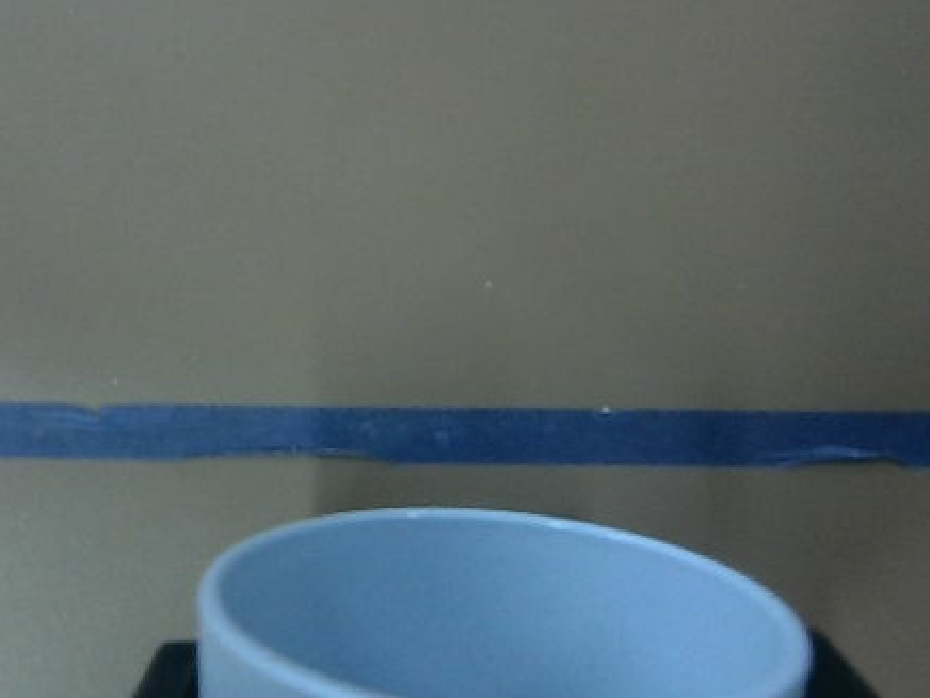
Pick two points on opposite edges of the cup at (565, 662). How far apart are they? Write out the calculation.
Physical size ≈ 8.4 cm
Endpoints: (199, 662), (809, 662)
Size in the image = 809 - 199 = 610 px
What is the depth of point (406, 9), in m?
0.18
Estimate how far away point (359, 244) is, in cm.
18.2
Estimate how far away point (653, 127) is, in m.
0.18
